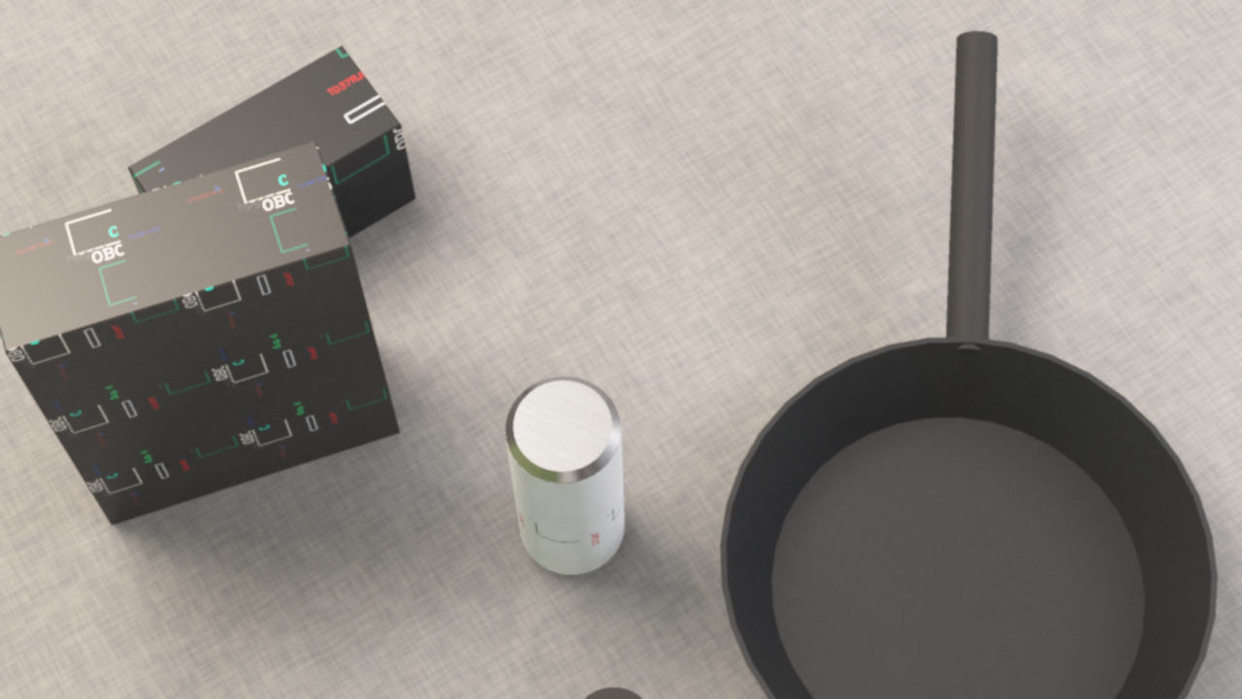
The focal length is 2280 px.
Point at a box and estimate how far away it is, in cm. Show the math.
Pixel: (197, 333)
Endpoints: (27, 389), (361, 288)
Apparent span = √((361 − 27)² + (389 − 288)²) = 349 px
Actual span ≈ 15.4 cm
Distance = focal length × actual span ÷ apparent span = 2280 × 15.4 ÷ 349 = 100.6 cm
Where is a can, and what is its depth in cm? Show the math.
Pixel: (567, 474)
Endpoints: (513, 478), (622, 474)
Apparent span = √((622 − 513)² + (478 − 474)²) = 109 px
Actual span ≈ 5.1 cm
Distance = focal length × actual span ÷ apparent span = 2280 × 5.1 ÷ 109 = 106.7 cm
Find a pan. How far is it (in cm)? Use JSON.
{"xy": [966, 508], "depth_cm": 116.0}
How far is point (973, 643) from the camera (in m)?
1.130
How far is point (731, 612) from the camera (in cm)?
109.6
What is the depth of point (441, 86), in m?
1.274
